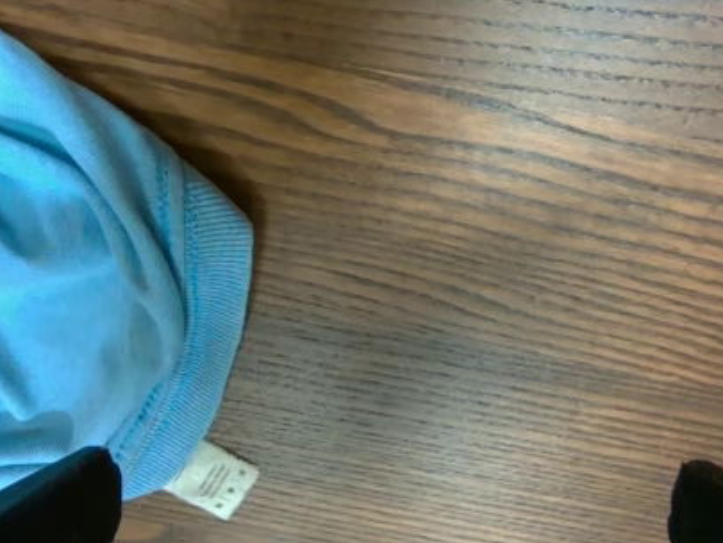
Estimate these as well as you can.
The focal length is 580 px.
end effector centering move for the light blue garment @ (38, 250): Left 9.9 cm; up 0.9 cm
